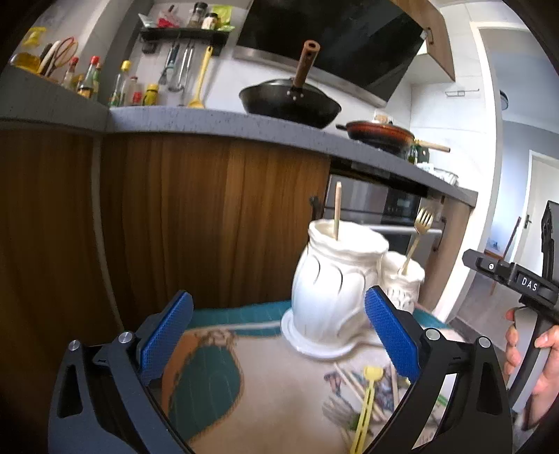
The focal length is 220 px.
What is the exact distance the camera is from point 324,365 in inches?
8.55

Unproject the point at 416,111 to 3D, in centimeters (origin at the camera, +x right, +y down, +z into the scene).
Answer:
(97.2, -84.5, 113.0)

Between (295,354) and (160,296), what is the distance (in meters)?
0.327

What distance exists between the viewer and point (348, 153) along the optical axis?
42.0 centimetres

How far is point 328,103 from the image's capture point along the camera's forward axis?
0.583m

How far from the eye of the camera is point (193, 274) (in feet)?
1.357

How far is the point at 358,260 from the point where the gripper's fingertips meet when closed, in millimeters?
87

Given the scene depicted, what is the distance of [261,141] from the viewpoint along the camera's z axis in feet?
1.226

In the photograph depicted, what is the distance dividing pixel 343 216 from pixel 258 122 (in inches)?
11.65

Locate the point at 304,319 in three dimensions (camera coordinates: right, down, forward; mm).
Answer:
(27, 94, 213)

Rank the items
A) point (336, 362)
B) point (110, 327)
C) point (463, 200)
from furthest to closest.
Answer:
point (463, 200) > point (110, 327) > point (336, 362)

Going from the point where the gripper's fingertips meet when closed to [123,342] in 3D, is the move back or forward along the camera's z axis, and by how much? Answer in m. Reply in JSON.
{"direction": "back", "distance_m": 0.072}

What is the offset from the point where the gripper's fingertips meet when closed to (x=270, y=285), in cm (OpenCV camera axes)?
(-2.0, 9.3, 36.2)

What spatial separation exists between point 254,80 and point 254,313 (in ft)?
3.156

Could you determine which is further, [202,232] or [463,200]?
[463,200]

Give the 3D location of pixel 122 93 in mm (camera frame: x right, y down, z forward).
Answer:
(-513, -448, 447)

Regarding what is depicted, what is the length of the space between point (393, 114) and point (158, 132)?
141.3 centimetres

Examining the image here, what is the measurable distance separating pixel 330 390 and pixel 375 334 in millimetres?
97

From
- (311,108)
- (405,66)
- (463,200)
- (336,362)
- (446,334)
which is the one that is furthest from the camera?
(405,66)

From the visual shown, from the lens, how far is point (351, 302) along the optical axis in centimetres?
18.6

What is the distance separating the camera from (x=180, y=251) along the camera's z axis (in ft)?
1.275

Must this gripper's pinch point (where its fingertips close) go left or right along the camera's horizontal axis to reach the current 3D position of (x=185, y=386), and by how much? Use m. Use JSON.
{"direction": "left", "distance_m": 0.093}

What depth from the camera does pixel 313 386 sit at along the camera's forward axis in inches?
7.32

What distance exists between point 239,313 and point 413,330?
0.824 feet

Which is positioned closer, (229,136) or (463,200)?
(229,136)

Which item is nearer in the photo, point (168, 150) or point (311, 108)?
point (168, 150)

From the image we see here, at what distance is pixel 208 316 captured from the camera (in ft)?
0.861
